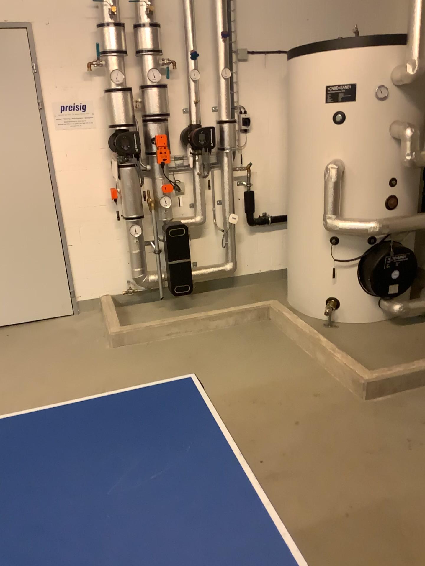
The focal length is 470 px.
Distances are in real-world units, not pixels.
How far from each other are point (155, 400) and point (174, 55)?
3013 mm

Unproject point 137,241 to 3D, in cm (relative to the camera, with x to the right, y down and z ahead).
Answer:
(-62, -30, 393)

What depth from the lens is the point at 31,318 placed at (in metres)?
3.93

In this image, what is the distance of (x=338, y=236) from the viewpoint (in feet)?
11.2

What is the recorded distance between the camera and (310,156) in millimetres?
3371

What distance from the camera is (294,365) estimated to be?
3037mm

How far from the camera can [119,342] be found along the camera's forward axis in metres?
3.39

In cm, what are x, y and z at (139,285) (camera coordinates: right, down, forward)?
(-62, 7, 407)

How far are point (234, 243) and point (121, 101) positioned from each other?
5.22 ft

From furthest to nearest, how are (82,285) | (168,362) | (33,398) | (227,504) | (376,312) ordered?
1. (82,285)
2. (376,312)
3. (168,362)
4. (33,398)
5. (227,504)

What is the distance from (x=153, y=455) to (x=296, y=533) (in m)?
0.99

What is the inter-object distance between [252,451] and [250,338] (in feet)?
4.00

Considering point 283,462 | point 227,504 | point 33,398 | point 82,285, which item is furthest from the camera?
point 82,285

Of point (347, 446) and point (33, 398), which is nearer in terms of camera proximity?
point (347, 446)

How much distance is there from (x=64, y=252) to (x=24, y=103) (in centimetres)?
115

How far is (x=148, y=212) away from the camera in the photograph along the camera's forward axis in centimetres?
382

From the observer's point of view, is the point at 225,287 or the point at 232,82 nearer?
the point at 232,82

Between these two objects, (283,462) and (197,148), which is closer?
(283,462)

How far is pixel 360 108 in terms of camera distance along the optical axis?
10.2ft

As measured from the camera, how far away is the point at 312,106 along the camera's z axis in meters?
3.25

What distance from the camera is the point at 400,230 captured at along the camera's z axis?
3354 millimetres

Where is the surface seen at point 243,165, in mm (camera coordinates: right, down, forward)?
(279, -971, 4109)

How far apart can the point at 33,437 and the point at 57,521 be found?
1.09 ft
